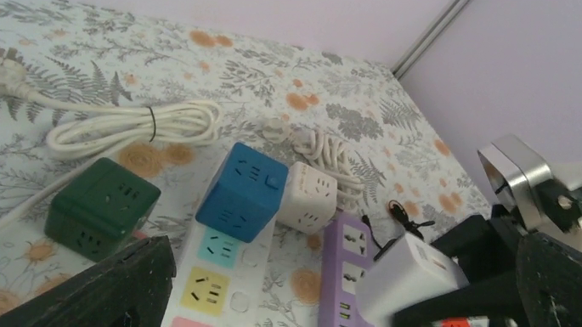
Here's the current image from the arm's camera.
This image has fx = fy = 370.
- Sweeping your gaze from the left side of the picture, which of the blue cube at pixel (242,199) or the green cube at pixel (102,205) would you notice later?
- The blue cube
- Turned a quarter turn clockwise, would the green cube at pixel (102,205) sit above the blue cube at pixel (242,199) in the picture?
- Yes
